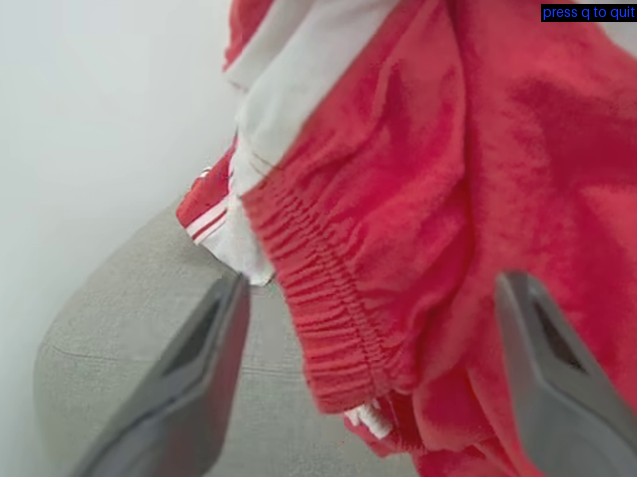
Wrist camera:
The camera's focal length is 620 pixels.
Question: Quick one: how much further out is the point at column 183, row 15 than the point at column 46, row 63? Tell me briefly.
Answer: 202 mm more distance.

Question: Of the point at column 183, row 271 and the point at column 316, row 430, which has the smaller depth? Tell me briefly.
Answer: It's the point at column 316, row 430.

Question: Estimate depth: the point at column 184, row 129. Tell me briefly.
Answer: It's 856 mm away.

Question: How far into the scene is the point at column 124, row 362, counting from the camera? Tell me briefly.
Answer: The camera is 453 mm from the point at column 124, row 362.

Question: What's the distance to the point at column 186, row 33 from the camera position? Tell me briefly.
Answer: I'd estimate 860 mm.

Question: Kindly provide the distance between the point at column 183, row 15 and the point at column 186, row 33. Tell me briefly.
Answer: Somewhere around 23 mm.

